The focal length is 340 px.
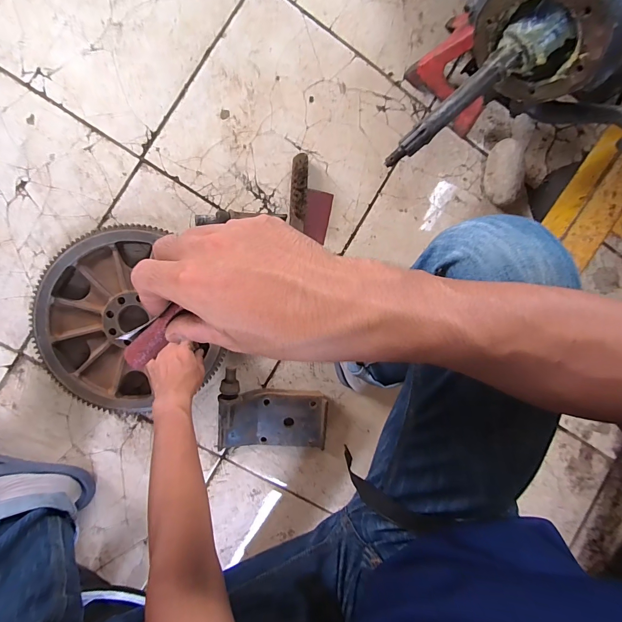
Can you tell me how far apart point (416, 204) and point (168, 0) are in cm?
58.7

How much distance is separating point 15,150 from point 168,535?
0.657m

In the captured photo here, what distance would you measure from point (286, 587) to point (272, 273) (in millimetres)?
376

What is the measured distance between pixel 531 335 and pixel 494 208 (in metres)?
0.672

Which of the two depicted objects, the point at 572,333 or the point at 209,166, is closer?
the point at 572,333

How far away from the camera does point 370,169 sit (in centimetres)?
69.0

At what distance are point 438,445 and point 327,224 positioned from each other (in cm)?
46.3

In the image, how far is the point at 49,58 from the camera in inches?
22.11

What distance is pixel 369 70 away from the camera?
68.4cm

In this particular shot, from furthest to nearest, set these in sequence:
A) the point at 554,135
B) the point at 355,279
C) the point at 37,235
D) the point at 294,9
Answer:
the point at 554,135 → the point at 294,9 → the point at 37,235 → the point at 355,279

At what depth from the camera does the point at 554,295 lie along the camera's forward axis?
0.196 metres

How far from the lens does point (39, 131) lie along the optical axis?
56.2cm

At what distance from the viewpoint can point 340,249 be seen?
68.1 cm

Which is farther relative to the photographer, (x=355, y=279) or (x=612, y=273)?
(x=612, y=273)

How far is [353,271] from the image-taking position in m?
0.171

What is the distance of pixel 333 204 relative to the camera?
0.679 m

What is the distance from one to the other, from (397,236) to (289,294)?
1.949ft

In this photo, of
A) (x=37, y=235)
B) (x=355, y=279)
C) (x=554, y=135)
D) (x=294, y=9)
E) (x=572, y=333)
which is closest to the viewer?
(x=355, y=279)

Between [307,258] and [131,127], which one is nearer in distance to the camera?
[307,258]

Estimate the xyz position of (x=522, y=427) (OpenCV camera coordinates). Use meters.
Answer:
(0.169, 0.094, 0.283)

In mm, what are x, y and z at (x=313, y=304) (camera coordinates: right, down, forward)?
(1, -3, 161)

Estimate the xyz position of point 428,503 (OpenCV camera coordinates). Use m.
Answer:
(0.126, 0.208, 0.372)

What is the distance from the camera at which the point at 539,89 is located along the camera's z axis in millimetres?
441
